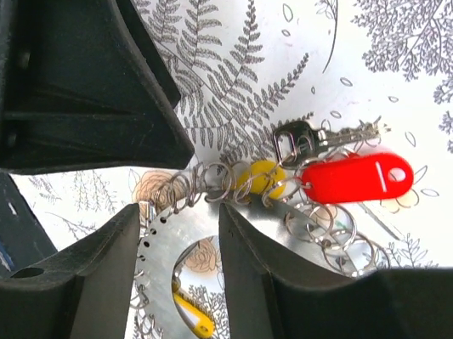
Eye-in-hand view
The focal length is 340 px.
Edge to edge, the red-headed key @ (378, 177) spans 2cm.
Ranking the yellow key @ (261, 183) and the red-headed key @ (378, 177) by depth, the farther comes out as the yellow key.
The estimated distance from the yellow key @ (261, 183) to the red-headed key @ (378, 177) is 6cm.
